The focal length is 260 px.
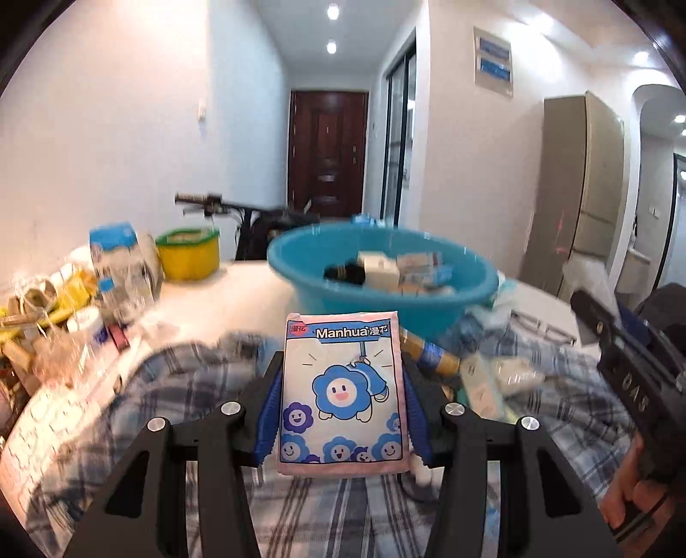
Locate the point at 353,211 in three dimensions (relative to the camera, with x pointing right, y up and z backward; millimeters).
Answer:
(179, 1262, -4123)

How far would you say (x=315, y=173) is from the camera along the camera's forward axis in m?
3.83

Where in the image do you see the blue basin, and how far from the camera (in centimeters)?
[386,296], 24.4 centimeters

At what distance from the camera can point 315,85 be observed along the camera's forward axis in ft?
10.26

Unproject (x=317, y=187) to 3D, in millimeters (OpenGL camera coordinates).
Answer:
(-392, 1613, -3931)

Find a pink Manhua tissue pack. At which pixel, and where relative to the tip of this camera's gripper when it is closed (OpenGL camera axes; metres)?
(342, 389), offset (0.000, -0.003, 0.034)

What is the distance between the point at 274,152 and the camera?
8.920 ft

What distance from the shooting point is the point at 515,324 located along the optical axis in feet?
1.28

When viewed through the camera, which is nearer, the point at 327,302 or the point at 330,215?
the point at 327,302

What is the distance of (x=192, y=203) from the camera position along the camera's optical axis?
67.5 centimetres

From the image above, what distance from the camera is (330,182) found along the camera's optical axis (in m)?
3.91

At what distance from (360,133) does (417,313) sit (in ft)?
13.44

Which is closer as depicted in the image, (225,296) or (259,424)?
(259,424)

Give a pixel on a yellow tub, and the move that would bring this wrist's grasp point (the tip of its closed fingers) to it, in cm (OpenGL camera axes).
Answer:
[189, 253], offset (-29.9, 10.5, -32.0)

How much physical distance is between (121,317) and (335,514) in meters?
0.40

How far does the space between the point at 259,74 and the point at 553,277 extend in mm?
2841

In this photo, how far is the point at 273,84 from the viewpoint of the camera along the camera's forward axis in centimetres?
216.7

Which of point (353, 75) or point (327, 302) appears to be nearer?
point (327, 302)

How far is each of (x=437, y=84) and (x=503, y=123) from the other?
0.52 meters

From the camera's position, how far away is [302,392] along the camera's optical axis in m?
0.10
